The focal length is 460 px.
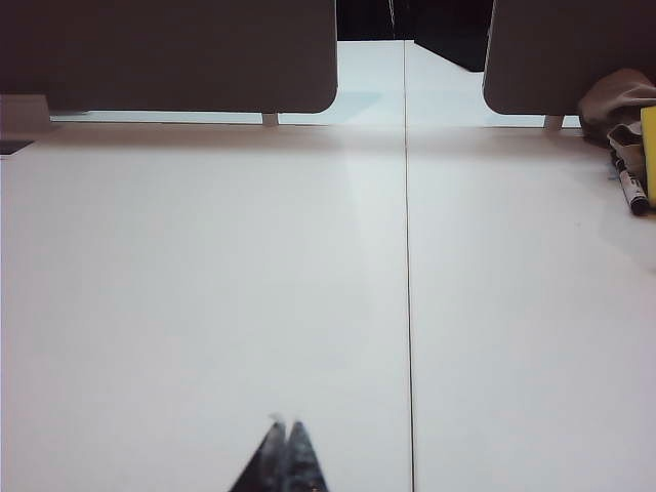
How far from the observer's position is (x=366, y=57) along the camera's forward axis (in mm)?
1113

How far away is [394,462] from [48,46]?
71.3cm

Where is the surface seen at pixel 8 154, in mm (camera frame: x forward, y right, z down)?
(621, -433, -120)

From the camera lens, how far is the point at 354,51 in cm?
118.2

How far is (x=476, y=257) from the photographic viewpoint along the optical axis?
0.389 m

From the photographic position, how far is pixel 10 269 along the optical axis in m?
0.391

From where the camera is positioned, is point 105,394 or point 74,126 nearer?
point 105,394

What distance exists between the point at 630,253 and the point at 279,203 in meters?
0.321

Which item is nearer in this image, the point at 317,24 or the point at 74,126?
the point at 317,24

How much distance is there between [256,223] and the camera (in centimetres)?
44.7

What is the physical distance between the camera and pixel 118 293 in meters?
0.359

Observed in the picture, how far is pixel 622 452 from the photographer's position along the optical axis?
237mm

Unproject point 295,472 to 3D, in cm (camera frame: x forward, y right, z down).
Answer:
(23.2, -1.9, 11.3)

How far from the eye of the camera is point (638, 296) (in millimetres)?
342

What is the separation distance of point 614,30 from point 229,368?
59.2cm

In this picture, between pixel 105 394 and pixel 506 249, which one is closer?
pixel 105 394

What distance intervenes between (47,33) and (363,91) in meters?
0.495
